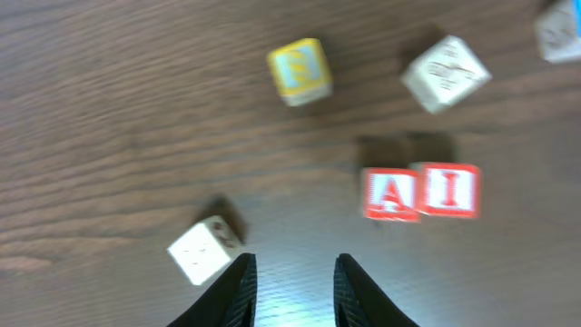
(1) Which side of the fingers is the white block at (206, 248) on, and how far over (cm)?
Solution: 5.4 cm left
(2) Give the along-axis distance from the fingertip plane to the white block at (206, 248). In cm, please.
Solution: approx. 7.3 cm
